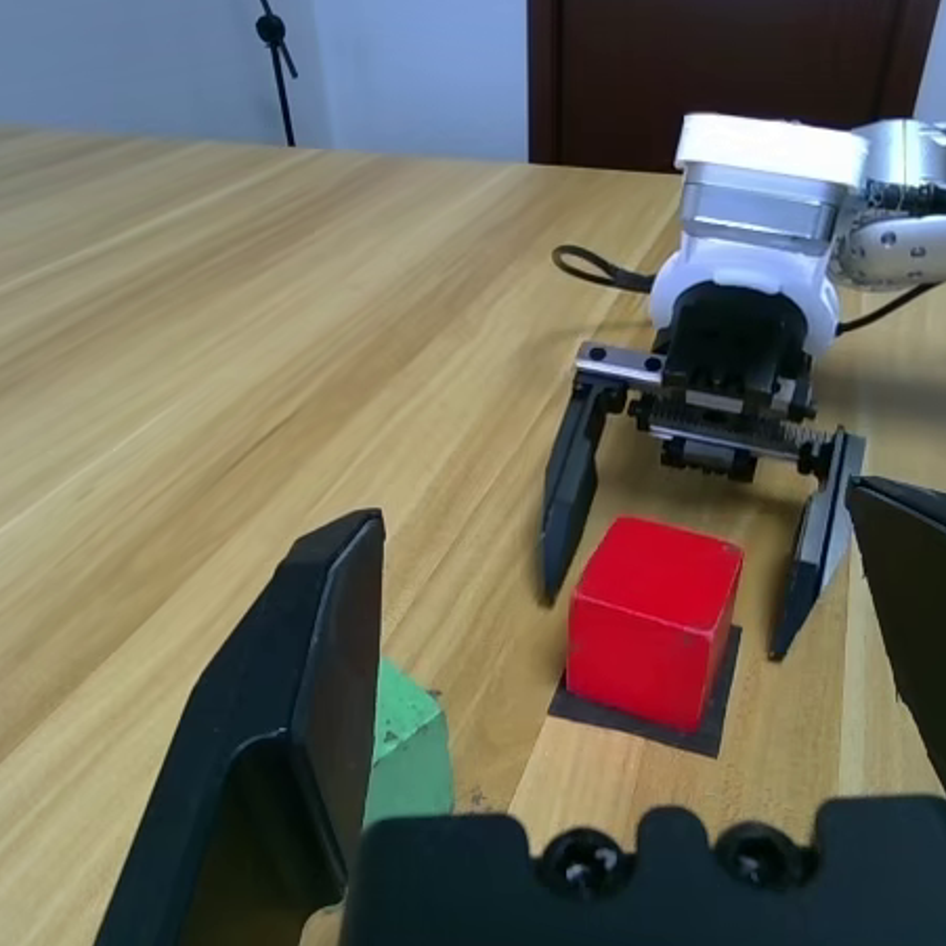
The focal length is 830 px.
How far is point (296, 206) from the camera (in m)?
0.626
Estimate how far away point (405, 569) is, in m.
0.289
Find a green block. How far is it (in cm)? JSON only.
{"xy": [412, 758], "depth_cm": 19.2}
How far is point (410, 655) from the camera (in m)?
0.256
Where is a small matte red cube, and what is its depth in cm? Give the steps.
Pixel: (653, 600)
Edges: (623, 710), (677, 529)
Size in the image = √((677 − 623)² + (710 − 529)²) = 189 px
Physical size ≈ 5.4 cm
Depth = focal length × physical size / size in the image = 830 × 5.4 / 189 = 23.7 cm
